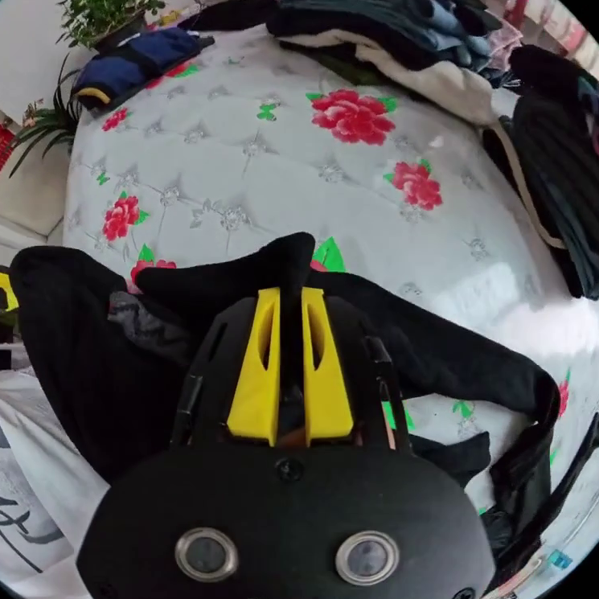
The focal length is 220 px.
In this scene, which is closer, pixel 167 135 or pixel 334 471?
pixel 334 471

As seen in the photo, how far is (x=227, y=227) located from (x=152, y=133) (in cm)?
31.0

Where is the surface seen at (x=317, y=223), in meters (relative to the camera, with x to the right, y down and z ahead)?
(0.024, -0.096, 0.279)

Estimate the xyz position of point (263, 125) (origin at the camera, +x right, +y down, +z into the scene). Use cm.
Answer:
(-5.5, -29.0, 30.5)

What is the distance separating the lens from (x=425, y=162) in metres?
0.293

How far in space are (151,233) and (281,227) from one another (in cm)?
20.1

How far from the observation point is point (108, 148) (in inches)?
12.46

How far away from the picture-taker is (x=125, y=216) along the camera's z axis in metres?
0.293

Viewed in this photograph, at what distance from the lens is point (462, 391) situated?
23.2 centimetres

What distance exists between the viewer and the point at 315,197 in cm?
28.4

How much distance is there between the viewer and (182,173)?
0.297 m

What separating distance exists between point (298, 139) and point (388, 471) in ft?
1.268

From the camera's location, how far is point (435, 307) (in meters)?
0.262

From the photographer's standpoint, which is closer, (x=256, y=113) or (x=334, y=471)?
(x=334, y=471)

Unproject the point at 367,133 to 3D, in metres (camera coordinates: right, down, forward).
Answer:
(0.116, -0.267, 0.299)

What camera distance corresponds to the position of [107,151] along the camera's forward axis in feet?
1.035

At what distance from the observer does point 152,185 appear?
29.8 cm

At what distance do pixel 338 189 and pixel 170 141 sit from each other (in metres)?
0.322

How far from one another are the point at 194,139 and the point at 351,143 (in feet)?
0.878

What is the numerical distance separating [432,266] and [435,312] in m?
0.060

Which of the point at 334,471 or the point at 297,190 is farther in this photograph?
the point at 297,190
